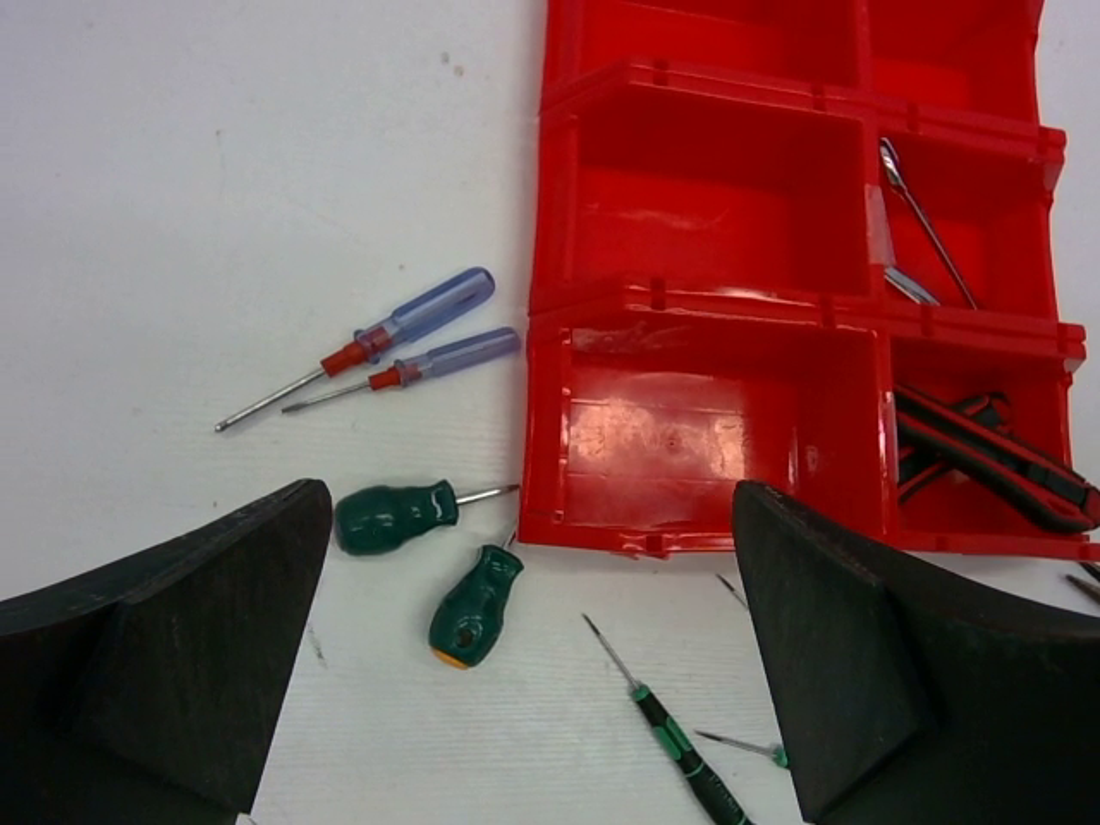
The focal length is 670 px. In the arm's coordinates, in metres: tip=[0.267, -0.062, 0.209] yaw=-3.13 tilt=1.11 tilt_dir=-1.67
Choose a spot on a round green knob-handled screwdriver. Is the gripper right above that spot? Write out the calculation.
Round green knob-handled screwdriver: pixel (468, 623)
Going straight down, the gripper lands at: (457, 536)
Gap right in the picture: about 0.004 m
Gap up in the picture: about -0.041 m
Picture right, in the arm's axes = (cos(yaw), sin(yaw)) = (cos(-3.13), sin(-3.13)) = (-1.000, -0.012)
Picture up, in the arm's axes = (-sin(yaw), cos(yaw)) = (0.012, -1.000)
Move = gap right * picture right + gap up * picture up = 0.004 * (-1.000, -0.012) + (-0.041) * (0.012, -1.000) = (-0.004, 0.041) m
Goal = tip + move = (0.267, -0.062) + (-0.004, 0.041) = (0.263, -0.021) m
Length of the move = sqrt((-0.004)^2 + 0.041^2) = 0.041 m
Lined up (within 0.02 m)? 0.041 >= 0.02, so no
